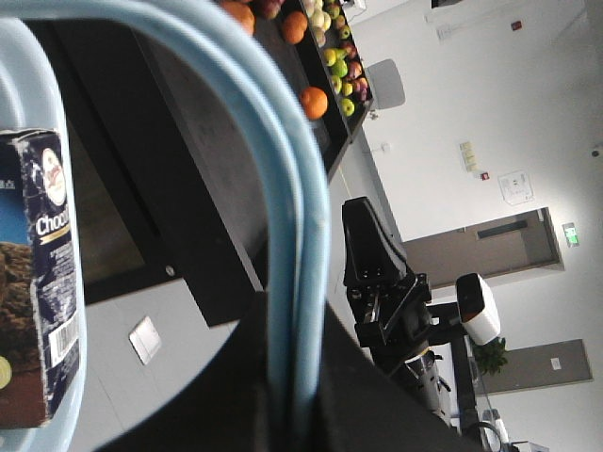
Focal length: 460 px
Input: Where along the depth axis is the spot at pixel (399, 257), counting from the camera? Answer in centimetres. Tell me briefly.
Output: 40.3 cm, roughly.
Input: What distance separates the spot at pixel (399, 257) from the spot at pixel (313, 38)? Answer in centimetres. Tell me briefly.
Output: About 126.0 cm apart.
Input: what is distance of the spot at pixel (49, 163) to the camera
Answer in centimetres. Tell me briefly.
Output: 19.9 cm.
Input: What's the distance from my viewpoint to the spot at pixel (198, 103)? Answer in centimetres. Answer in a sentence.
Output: The depth is 78.8 cm.
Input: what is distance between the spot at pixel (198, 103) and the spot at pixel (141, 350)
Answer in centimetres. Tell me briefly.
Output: Approximately 97.7 cm.
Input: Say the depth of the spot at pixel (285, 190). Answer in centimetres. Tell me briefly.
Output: 8.4 cm or so.
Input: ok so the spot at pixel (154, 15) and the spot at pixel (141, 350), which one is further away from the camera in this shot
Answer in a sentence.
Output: The farther one is the spot at pixel (141, 350).
